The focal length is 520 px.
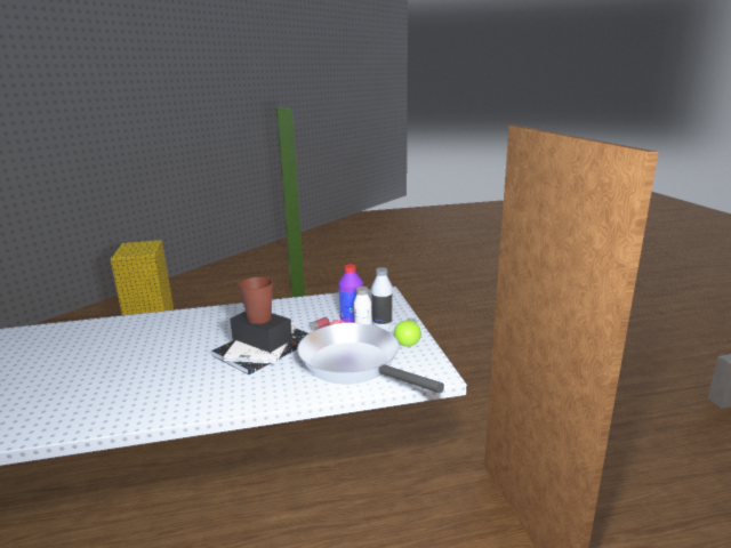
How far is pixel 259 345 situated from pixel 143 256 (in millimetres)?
1655

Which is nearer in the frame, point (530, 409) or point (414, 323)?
point (414, 323)

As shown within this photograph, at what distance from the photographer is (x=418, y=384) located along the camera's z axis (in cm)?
105.6

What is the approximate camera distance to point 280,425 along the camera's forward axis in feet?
7.57

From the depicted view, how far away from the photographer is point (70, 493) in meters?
1.96

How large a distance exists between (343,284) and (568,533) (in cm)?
95.5

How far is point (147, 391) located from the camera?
45.43 inches

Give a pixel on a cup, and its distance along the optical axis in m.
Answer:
(257,298), 1.228 m

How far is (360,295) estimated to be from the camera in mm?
1335

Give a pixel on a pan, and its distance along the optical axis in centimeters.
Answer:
[355, 355], 126.9 centimeters

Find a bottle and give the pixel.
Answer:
[382, 299]

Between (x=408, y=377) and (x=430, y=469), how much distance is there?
1.11 m

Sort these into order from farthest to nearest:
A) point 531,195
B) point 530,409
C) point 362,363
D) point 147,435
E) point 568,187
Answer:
point 530,409 > point 531,195 > point 568,187 > point 362,363 > point 147,435

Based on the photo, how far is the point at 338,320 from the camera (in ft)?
4.64

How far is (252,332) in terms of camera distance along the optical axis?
1.26 m

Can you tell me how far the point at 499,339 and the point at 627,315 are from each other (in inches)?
25.78

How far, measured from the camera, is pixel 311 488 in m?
1.95

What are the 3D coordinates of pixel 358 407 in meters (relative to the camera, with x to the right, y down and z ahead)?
(-0.016, 0.283, 1.111)

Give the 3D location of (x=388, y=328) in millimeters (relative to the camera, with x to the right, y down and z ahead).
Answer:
(63, 147, 1409)

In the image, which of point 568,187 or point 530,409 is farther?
point 530,409
